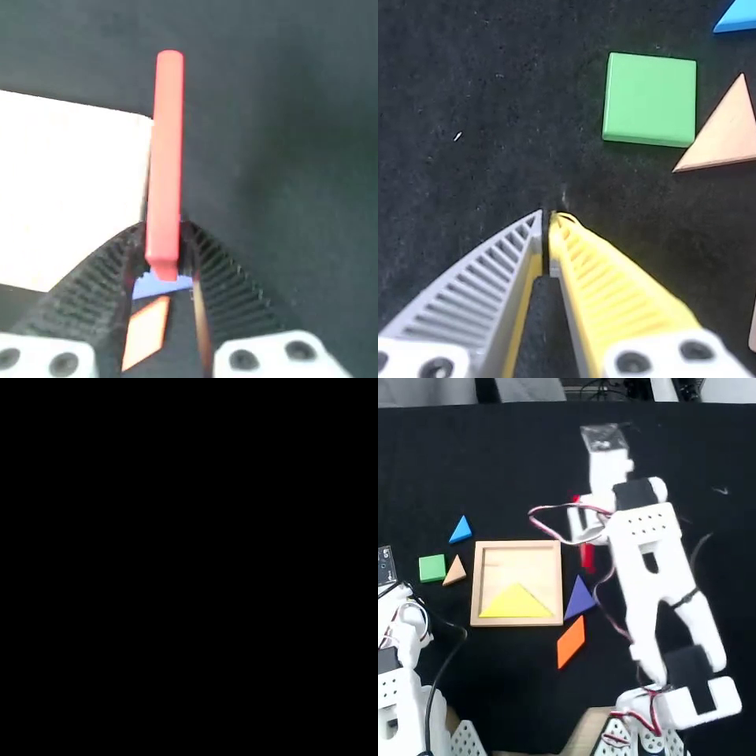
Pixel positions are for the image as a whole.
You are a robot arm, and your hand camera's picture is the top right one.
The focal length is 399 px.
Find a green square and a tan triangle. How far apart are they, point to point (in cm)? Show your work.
Green square: pixel (650, 100), depth ~ 15.4 cm
Tan triangle: pixel (725, 135), depth ~ 15.3 cm
Difference in the image plane ~ 3.1 cm
Depth difference = 15.4 - 15.3 = 0.1 cm
Straight-line distance = sqrt(difference in the image plane**2 + depth difference**2) = sqrt(3.1**2 + 0.1**2) = 3.1 cm
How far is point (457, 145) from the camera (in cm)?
16.0
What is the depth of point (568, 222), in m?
0.127
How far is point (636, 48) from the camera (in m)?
0.169
